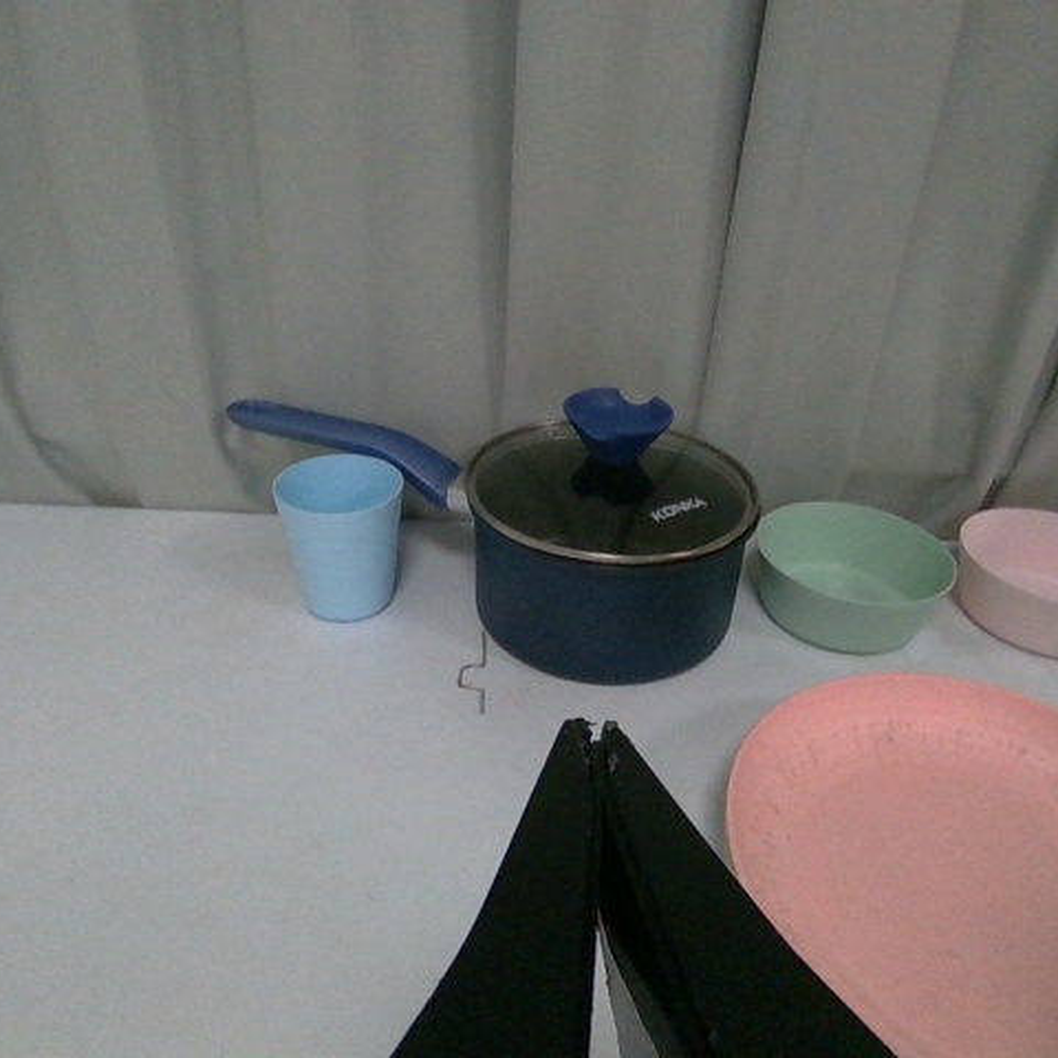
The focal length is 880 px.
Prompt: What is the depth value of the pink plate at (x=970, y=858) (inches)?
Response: 15.5 inches

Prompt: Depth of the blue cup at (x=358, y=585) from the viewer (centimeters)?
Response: 52.9 centimeters

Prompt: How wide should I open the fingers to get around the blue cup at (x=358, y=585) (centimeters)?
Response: 6.4 centimeters

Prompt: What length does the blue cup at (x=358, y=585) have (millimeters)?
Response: 103 millimeters

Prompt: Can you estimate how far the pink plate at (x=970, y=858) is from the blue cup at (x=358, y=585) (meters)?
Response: 0.346 meters

